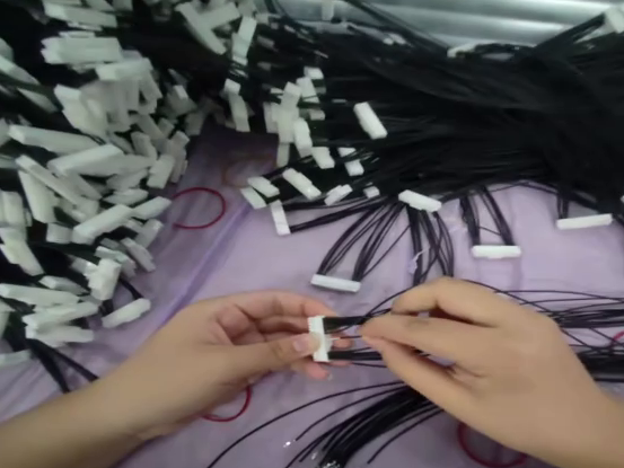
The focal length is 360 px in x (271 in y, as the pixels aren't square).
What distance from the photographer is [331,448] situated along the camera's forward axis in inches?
6.52

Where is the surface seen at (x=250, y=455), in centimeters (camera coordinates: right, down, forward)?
(-3.5, 15.9, 16.7)

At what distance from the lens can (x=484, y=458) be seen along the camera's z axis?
157mm

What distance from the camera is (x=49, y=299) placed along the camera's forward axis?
0.620ft

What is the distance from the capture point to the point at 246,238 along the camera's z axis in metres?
0.267

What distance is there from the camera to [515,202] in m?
0.270

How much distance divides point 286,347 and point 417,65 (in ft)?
0.967

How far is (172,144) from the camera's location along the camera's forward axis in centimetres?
27.8

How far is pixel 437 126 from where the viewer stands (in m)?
0.278

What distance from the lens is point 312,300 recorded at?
0.618 ft

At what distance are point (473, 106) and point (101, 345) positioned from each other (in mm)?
330

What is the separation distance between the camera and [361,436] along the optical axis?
169 millimetres

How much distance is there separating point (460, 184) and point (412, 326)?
173mm

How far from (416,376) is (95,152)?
207 mm

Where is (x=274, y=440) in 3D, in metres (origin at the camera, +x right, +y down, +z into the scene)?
(-0.022, 0.151, 0.172)

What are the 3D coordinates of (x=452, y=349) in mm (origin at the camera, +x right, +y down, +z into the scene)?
(57, 61, 129)
